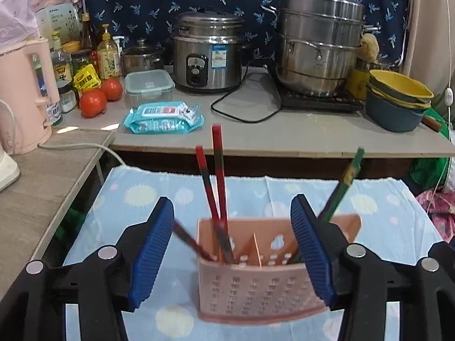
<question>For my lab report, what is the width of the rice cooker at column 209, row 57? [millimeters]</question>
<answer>roughly 226 millimeters</answer>
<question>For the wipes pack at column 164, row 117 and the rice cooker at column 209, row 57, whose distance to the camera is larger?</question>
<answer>the rice cooker</answer>
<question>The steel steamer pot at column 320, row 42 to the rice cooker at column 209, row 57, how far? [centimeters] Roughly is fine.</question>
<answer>roughly 34 centimeters</answer>
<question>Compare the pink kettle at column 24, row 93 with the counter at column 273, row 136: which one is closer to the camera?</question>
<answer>the pink kettle</answer>
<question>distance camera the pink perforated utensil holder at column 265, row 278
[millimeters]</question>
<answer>roughly 220 millimeters</answer>
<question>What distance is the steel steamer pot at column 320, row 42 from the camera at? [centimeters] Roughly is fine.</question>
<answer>roughly 70 centimeters</answer>
